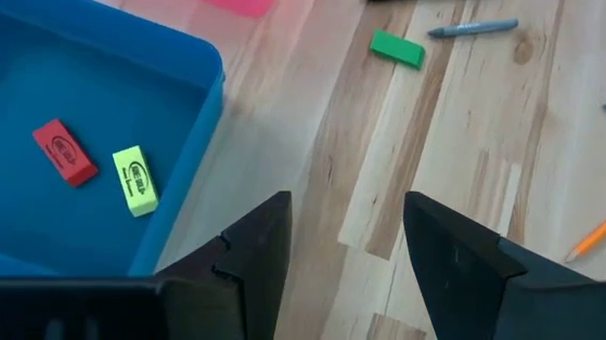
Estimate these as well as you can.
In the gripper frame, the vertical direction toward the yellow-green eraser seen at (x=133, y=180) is down.
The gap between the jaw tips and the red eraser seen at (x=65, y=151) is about 0.244 m.
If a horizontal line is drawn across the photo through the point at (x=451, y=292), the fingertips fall above it.
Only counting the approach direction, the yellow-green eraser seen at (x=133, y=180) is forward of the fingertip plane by 0.135 m.
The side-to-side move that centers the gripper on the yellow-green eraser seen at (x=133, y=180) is 0.148 m left.
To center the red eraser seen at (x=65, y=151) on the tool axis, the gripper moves 0.198 m left and 0.033 m down.
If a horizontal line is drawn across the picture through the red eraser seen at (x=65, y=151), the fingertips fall below it.
